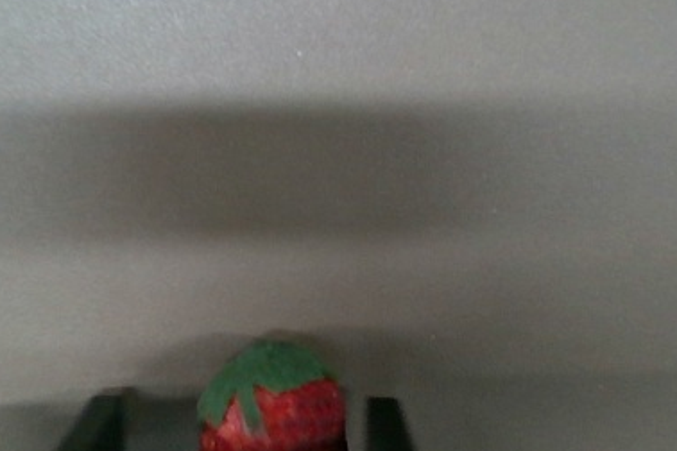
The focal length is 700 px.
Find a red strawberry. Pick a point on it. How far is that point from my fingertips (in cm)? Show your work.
Where the fingertips would meet: at (243, 432), depth ≈ 16.4 cm
Red strawberry: at (271, 412), depth ≈ 13.5 cm
Ahead = object depth - fingertip depth = 13.5 - 16.4 = -2.9 cm
Right of the fingertips ≈ 0.7 cm
Down from the fingertips ≈ -1.5 cm
Straight-line distance = √(ahead² + right² + down²) = √((-2.9)² + 0.7² + (-1.5)²) = 3.3 cm
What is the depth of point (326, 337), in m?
0.151
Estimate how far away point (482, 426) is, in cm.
15.9
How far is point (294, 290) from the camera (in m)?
0.149
